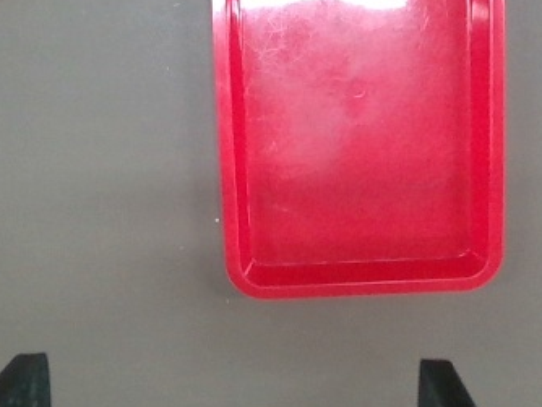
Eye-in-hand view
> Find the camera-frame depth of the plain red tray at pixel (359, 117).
approximately 60.0 centimetres
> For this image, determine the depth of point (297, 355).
approximately 65.6 centimetres
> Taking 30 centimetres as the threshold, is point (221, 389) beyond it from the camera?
yes
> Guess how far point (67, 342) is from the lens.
approximately 65.6 centimetres
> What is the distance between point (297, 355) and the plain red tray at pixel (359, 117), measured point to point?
approximately 25.0 centimetres
